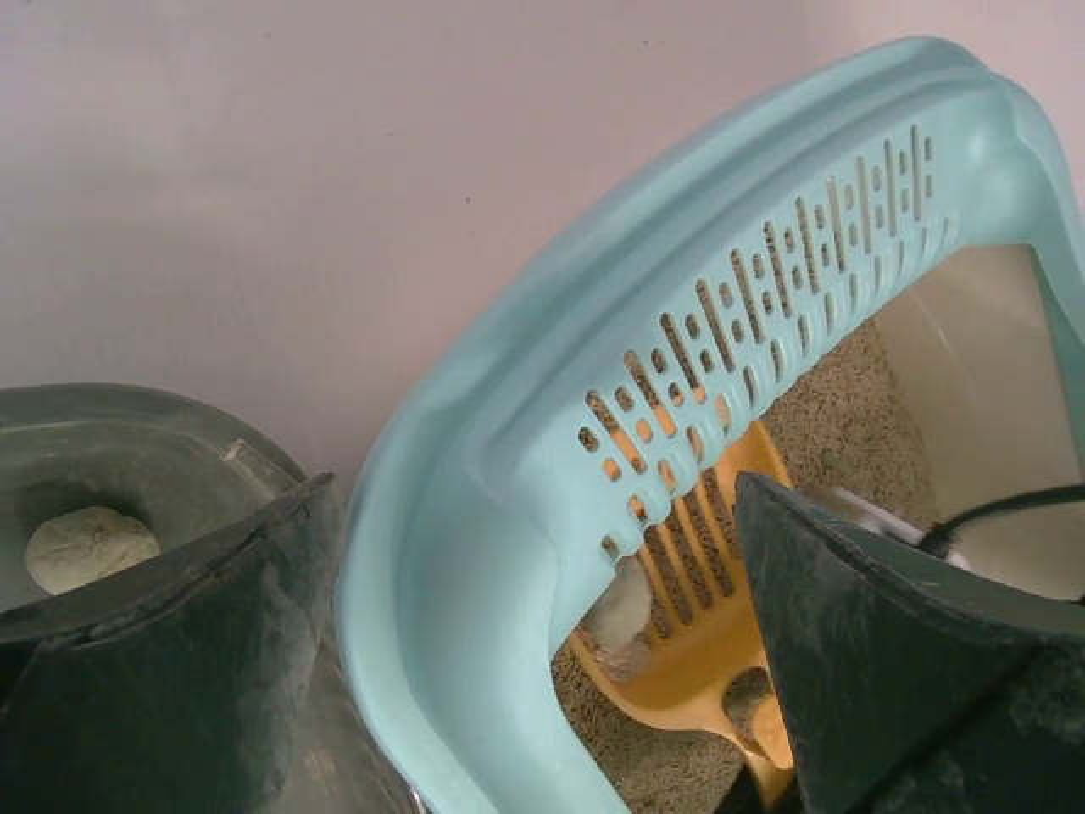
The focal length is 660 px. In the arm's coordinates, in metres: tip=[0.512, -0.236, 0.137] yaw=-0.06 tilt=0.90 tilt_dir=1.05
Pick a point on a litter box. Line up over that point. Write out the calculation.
Litter box: pixel (801, 221)
Where the gripper would land: (518, 482)
Error right in the picture ≈ 0.095 m
Error up in the picture ≈ 0.069 m
Picture right, in the arm's axes = (cos(yaw), sin(yaw)) = (cos(-0.06), sin(-0.06)) = (0.998, -0.060)
Picture up, in the arm's axes = (-sin(yaw), cos(yaw)) = (0.060, 0.998)
Move = error right * picture right + error up * picture up = 0.095 * (0.998, -0.060) + 0.069 * (0.060, 0.998) = (0.099, 0.063) m
New position = tip + move = (0.512, -0.236) + (0.099, 0.063) = (0.611, -0.173) m
Distance to move = sqrt(0.099^2 + 0.063^2) = 0.117 m
Lined up already (within 0.02 m)? 0.117 >= 0.02, so no
